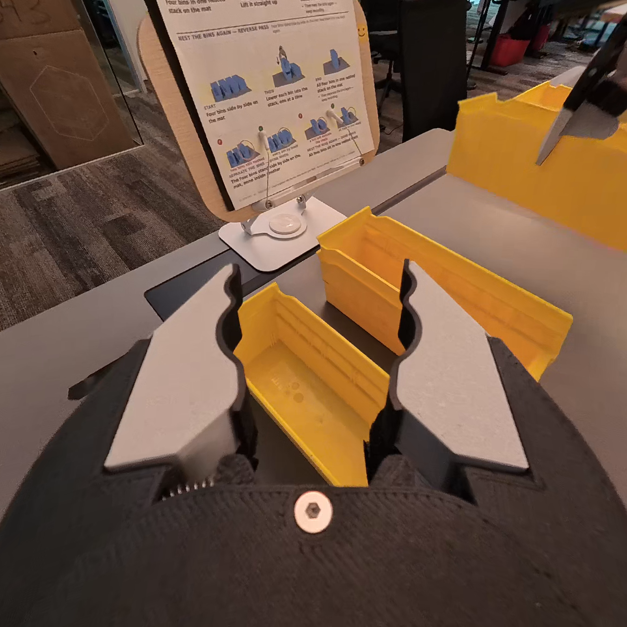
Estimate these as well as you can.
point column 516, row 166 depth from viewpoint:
410 millimeters.
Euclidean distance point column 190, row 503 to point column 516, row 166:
517 millimeters.
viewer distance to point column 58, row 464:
65 millimeters.
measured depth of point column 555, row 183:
385 millimeters.
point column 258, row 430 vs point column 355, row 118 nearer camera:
Point column 258, row 430.
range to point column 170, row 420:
71 millimeters.
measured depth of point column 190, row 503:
55 millimeters.
